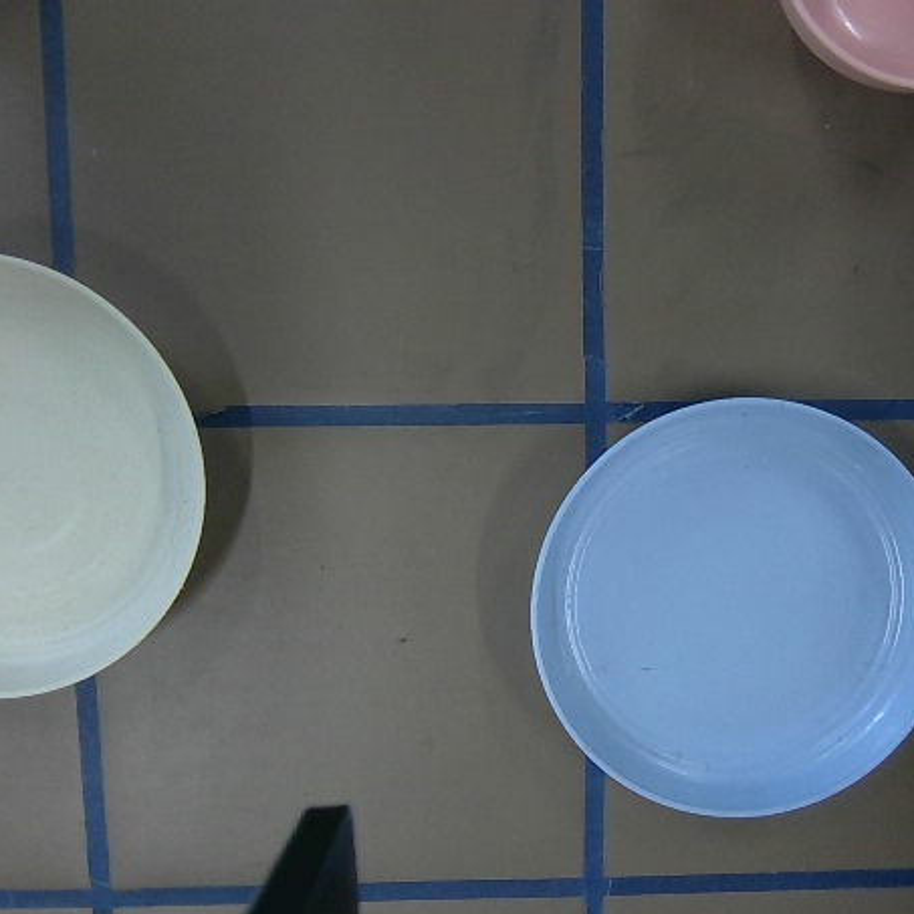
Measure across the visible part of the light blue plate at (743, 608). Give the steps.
Physical span ~ 20.5 cm
Opposite edges: (743, 398), (743, 818)
Span in pixels = 818 - 398 = 420 px
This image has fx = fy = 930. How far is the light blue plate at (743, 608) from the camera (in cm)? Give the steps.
Depth = focal length * physical span / span in pixels = 930 * 20.5 / 420 = 45.4 cm
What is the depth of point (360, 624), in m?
0.46
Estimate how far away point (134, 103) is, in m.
0.43
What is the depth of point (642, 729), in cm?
46.4
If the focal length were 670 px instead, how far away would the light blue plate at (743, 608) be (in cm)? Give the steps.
Depth = focal length * physical span / span in pixels = 670 * 20.5 / 420 = 32.7 cm
